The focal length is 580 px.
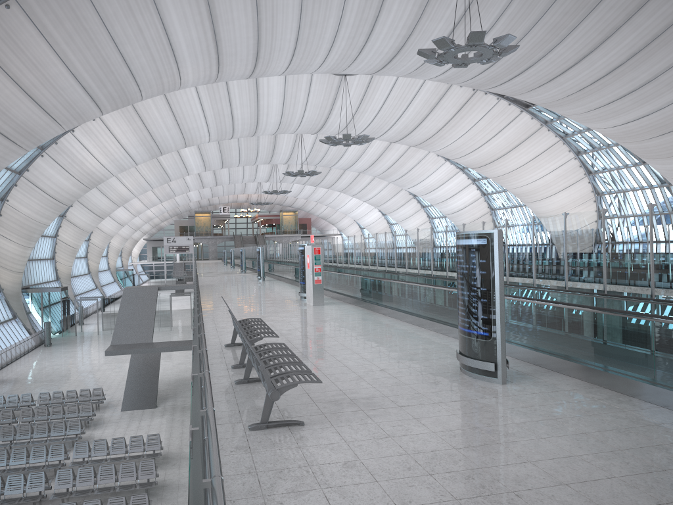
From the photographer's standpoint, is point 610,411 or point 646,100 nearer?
point 610,411

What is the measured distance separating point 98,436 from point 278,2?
1923 centimetres

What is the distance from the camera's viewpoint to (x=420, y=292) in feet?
40.9

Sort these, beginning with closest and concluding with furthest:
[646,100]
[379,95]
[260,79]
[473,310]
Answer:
[473,310], [646,100], [260,79], [379,95]

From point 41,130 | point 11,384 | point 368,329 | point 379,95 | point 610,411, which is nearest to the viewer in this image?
point 610,411

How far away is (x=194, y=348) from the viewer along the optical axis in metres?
3.98

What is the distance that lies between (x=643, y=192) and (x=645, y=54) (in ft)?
61.2

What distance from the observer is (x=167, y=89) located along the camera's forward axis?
1213 inches

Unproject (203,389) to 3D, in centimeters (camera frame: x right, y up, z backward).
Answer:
(-153, -157, -668)

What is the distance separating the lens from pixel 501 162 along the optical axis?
51882mm

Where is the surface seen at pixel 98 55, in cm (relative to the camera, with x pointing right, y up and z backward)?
(-1014, 840, -2488)

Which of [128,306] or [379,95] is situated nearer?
[128,306]

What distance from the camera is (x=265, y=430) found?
218 inches

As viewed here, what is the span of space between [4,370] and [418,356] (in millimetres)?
33591

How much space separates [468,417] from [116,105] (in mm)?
28529

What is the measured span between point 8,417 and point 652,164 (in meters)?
40.7

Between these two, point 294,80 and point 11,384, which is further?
point 294,80

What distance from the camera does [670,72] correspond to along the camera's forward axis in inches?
1226

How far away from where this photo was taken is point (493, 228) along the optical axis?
1240cm

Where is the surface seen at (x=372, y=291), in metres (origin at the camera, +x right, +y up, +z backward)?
(0.99, -1.06, -15.86)

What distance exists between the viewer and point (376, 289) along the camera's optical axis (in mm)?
15509

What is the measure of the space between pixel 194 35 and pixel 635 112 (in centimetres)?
2544

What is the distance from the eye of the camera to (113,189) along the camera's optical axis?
60.0 m
